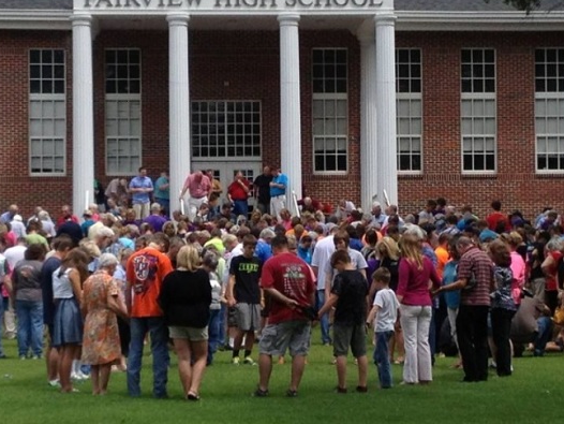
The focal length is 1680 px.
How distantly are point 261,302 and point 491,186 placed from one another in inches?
739

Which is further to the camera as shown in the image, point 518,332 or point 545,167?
point 545,167

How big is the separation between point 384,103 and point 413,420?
68.8ft

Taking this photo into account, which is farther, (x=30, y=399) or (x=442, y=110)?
(x=442, y=110)

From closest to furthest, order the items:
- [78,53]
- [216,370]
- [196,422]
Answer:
[196,422] → [216,370] → [78,53]

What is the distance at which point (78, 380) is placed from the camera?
1909 cm

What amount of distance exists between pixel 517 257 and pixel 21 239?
348 inches

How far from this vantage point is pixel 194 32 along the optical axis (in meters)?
38.5

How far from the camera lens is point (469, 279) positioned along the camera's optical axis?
1858 cm

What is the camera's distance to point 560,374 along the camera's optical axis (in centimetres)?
1957

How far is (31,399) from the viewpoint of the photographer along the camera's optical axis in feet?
55.3

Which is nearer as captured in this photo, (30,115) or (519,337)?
(519,337)

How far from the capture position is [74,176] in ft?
117

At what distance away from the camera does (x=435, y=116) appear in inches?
1548

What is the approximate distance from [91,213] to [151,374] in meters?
9.75

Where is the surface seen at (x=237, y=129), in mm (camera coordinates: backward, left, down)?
(-39150, 1038, -1926)

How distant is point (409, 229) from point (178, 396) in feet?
10.9

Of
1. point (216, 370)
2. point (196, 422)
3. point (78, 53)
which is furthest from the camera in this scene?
point (78, 53)

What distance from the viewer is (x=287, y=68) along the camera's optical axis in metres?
35.8

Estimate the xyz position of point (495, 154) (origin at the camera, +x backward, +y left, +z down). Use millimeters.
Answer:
(-39474, -5031, -1361)

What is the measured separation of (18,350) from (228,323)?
284 cm

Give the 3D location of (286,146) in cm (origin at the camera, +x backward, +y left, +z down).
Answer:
(-3568, -10, -139)

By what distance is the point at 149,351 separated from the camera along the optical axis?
2324 cm
